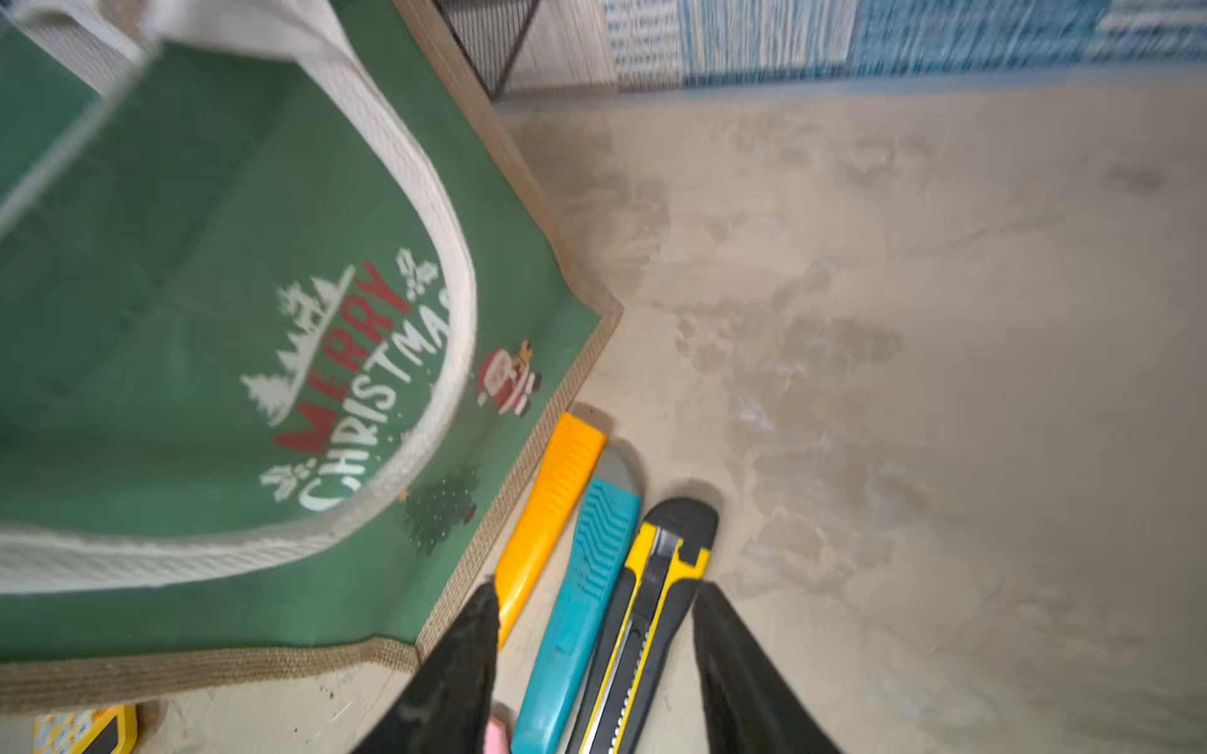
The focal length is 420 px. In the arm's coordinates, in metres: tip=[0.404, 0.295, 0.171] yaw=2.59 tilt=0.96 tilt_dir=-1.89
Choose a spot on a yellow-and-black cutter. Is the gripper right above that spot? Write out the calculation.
Yellow-and-black cutter: pixel (672, 545)
Going straight down, the gripper lands at: (688, 608)
Offset right in the image ≈ -0.003 m
Offset up in the image ≈ 0.028 m
Image right, in the arm's axes = (cos(yaw), sin(yaw)) = (cos(2.59), sin(2.59)) = (-0.852, 0.524)
Image up, in the arm's axes = (-sin(yaw), cos(yaw)) = (-0.524, -0.852)
Move = offset right × image right + offset up × image up = -0.003 × (-0.852, 0.524) + 0.028 × (-0.524, -0.852) = (-0.012, -0.025) m
New position = tip + move = (0.404, 0.295) + (-0.012, -0.025) = (0.392, 0.270) m
Distance to move = √((-0.012)² + (-0.025)²) = 0.028 m
Lined up (within 0.02 m)? 0.028 ≥ 0.02, so no
